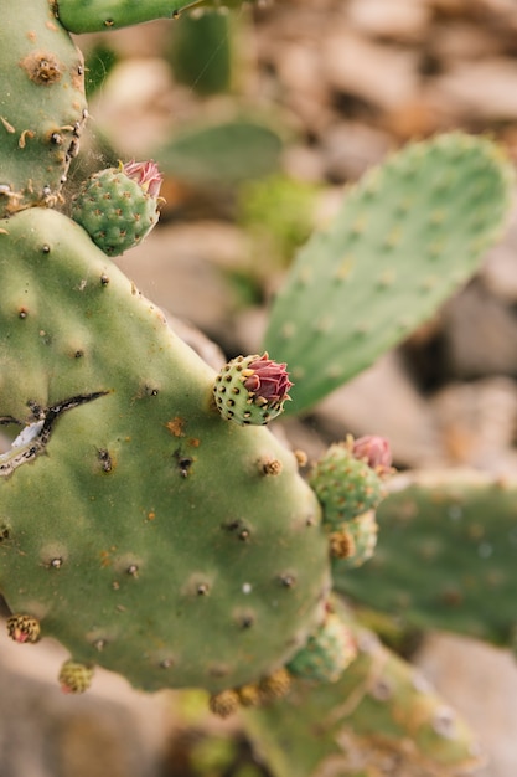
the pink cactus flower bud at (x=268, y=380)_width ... 22 mm
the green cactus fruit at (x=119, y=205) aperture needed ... 36 mm
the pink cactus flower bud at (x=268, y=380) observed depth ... 628 mm
